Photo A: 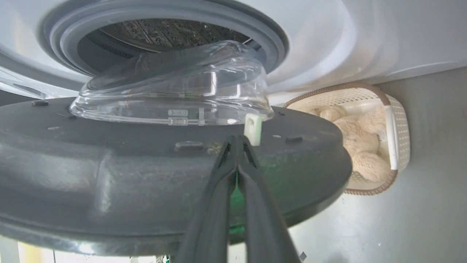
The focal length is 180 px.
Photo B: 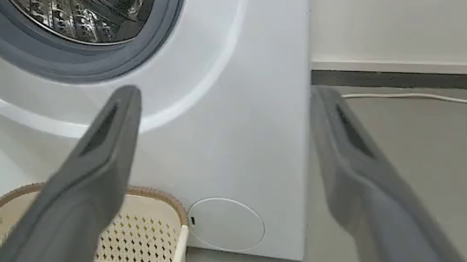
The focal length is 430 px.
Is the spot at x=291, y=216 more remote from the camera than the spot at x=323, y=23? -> no
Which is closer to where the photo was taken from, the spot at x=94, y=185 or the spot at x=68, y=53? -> the spot at x=94, y=185
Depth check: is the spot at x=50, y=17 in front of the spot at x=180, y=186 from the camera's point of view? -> no
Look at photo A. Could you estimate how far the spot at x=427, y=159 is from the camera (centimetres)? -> 37.3 cm
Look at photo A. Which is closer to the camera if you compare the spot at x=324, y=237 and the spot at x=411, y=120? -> the spot at x=411, y=120
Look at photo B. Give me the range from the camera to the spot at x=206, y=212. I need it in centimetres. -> 62.0 cm
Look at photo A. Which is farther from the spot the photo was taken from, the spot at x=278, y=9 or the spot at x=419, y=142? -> the spot at x=419, y=142
